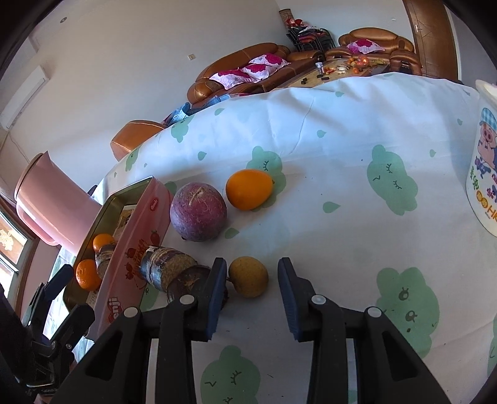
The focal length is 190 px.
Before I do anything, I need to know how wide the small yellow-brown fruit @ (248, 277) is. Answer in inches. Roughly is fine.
The small yellow-brown fruit @ (248, 277): about 1 in.
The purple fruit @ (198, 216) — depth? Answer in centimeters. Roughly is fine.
14 cm from the camera.
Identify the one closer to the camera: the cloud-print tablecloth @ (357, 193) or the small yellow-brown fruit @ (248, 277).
The small yellow-brown fruit, it seems.
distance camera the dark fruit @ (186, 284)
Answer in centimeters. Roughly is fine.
Close to 11 cm.
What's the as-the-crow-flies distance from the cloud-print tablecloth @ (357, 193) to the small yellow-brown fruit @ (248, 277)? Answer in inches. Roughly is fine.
Just about 4 in.
